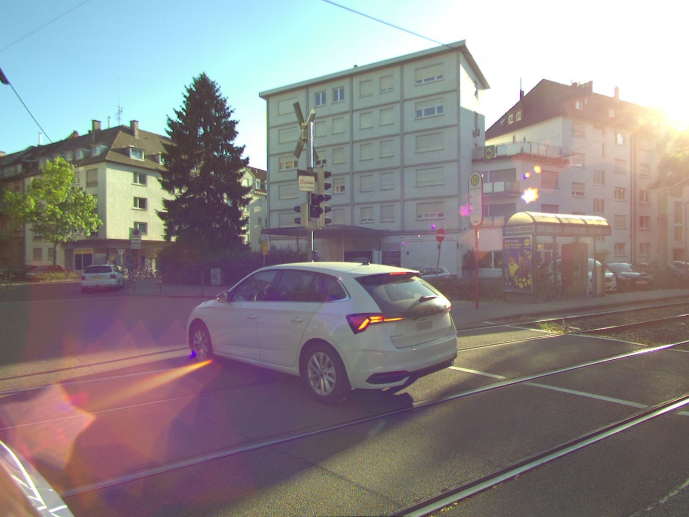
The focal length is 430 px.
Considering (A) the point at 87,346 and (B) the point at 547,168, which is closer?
(A) the point at 87,346

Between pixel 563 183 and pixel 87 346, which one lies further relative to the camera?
pixel 563 183

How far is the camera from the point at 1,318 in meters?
13.1

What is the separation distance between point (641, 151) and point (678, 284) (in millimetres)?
31977

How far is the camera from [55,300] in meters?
20.4

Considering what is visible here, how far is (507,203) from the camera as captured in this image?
3721 centimetres

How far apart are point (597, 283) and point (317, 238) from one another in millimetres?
30093

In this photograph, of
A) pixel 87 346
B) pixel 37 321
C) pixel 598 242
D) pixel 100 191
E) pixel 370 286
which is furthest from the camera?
pixel 100 191

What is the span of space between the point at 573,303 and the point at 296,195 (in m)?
35.1

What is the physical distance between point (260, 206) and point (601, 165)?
153ft

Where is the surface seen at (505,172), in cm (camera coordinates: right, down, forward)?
(1424, -735, 3730)

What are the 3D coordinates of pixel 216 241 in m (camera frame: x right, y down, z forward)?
(-8.50, -1.15, 29.07)

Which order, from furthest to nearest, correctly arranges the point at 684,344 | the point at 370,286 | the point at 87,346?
the point at 87,346, the point at 684,344, the point at 370,286

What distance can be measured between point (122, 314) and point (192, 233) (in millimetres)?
16938

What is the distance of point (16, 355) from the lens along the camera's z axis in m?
7.18

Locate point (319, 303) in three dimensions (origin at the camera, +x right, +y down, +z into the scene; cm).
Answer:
(-25, 46, 451)

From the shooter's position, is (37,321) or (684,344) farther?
(37,321)

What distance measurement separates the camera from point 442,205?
36.4m

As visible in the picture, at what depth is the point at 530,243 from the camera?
13508mm

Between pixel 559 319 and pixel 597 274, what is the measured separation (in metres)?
6.69

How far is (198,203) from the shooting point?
29899 mm

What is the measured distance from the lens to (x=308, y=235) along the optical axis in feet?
131

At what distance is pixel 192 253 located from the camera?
94.3 ft
